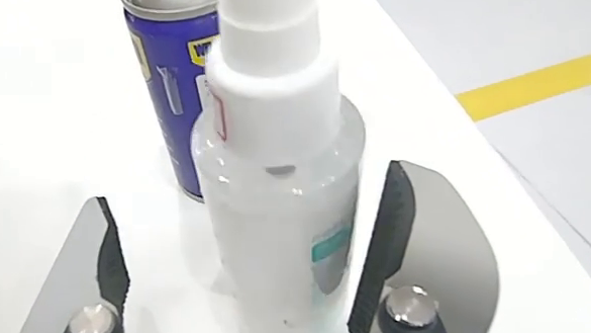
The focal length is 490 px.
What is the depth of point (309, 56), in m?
0.087
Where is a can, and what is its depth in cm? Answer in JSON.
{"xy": [172, 18], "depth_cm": 15.4}
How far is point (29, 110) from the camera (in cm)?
28.3
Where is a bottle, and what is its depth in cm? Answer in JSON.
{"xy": [275, 137], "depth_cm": 9.4}
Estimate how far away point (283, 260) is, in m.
0.125
